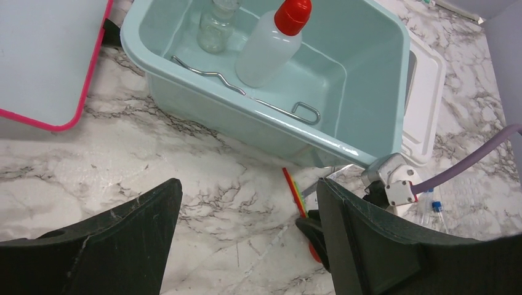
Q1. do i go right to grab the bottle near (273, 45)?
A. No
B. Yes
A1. B

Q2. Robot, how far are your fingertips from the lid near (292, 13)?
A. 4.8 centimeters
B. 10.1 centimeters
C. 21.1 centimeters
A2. C

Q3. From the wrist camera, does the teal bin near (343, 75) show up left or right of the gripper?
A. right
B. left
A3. A

